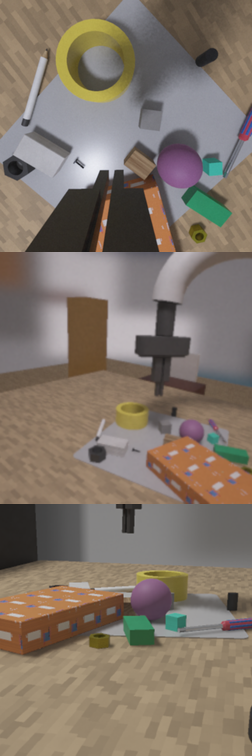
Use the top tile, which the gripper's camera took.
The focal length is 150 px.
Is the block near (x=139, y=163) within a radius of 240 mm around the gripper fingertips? Yes.
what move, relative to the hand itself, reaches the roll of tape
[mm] Left 43 mm, up 154 mm, forward 102 mm.
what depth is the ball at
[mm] 200 mm.
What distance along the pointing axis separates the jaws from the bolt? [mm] 128 mm.
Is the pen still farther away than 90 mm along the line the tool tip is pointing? Yes.
